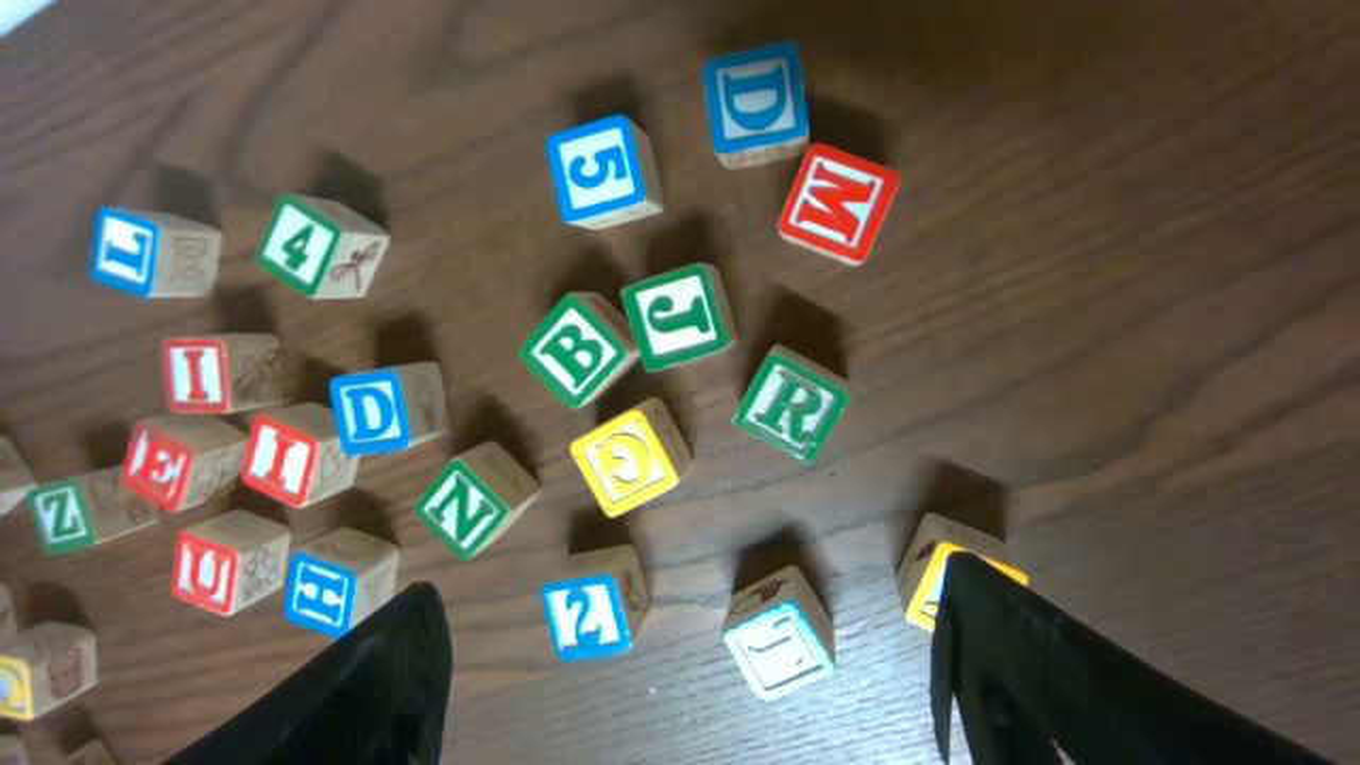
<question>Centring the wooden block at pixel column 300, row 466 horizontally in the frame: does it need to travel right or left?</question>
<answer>right</answer>
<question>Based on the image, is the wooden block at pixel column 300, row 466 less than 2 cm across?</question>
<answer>No</answer>
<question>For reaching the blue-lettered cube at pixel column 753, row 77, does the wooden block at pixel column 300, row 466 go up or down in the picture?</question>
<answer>up</answer>
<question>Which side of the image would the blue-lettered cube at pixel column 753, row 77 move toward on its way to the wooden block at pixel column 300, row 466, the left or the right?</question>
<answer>left</answer>
